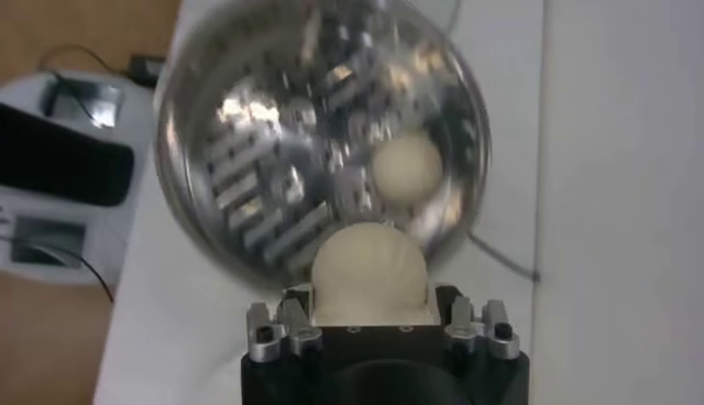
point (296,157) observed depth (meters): 0.380
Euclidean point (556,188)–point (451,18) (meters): 0.326
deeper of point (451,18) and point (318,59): point (451,18)
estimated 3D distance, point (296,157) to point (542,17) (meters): 0.547
